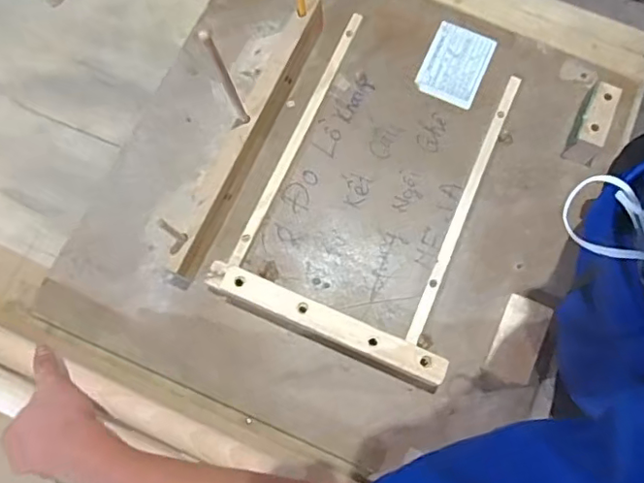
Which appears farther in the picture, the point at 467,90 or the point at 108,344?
the point at 467,90

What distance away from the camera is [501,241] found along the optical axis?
65.1 cm

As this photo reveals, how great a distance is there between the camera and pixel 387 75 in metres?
0.71

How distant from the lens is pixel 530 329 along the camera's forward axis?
599 millimetres

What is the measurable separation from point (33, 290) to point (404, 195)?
0.44 meters

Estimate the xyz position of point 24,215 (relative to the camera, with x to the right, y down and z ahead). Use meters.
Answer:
(-0.351, -0.030, 0.692)

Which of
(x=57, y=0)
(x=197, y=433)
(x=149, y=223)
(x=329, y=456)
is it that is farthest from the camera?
(x=57, y=0)

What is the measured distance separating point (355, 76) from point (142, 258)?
34.1 centimetres

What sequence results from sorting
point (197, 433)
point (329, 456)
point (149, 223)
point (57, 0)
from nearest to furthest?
1. point (197, 433)
2. point (329, 456)
3. point (149, 223)
4. point (57, 0)

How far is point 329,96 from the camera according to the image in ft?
2.31

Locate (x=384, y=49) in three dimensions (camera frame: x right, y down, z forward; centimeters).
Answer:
(8.1, -24.6, 72.0)

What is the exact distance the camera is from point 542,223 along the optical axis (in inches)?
25.67

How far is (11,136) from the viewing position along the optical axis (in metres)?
0.72

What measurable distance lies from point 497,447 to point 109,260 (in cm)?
53.7

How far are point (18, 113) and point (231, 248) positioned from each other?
0.33 metres

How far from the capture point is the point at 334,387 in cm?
62.1

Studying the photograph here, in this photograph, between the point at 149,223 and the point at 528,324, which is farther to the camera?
the point at 149,223

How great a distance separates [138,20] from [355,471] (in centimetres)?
62.2

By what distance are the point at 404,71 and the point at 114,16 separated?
1.276 feet

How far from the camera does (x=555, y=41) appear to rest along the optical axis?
74.1 cm

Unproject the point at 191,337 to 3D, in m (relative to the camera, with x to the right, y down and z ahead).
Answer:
(-0.143, 0.105, 0.633)

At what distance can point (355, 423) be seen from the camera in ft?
2.00
